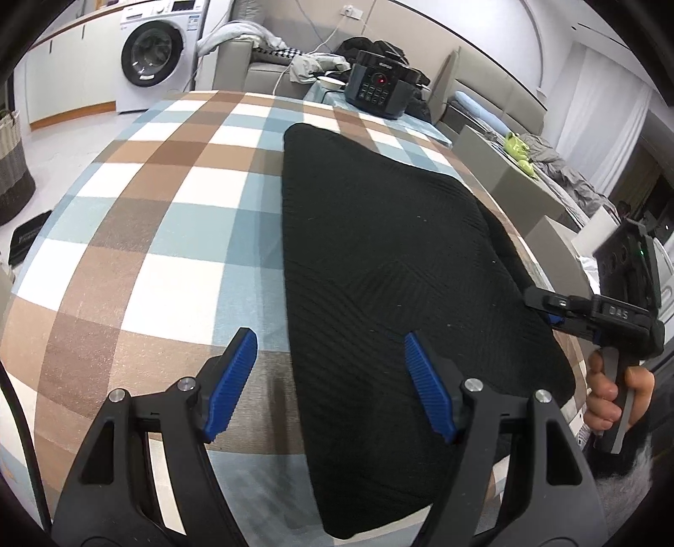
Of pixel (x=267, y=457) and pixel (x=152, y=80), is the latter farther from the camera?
yes
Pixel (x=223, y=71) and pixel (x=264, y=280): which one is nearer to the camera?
pixel (x=264, y=280)
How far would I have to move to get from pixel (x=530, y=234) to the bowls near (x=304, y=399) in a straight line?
not in this picture
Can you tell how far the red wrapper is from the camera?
no red wrapper visible
